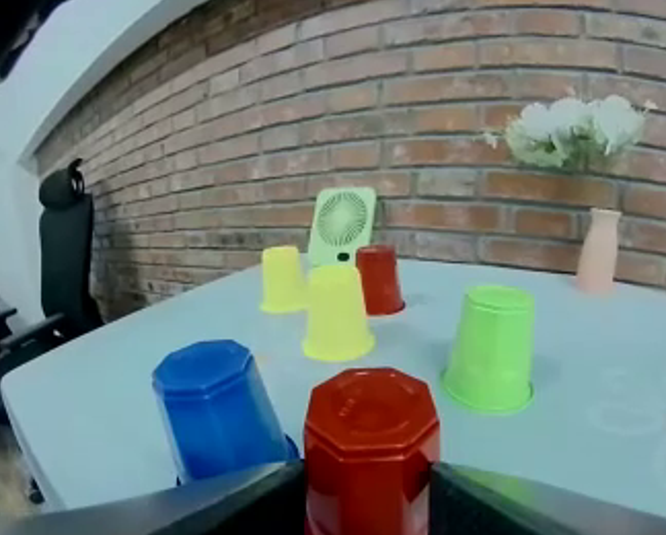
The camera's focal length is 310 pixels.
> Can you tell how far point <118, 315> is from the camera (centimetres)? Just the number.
144
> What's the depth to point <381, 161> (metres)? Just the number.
0.60
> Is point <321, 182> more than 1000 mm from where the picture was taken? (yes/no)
no
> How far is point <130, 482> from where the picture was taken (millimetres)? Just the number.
146
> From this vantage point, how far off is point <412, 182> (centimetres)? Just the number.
58
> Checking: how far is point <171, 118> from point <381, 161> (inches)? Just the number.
27
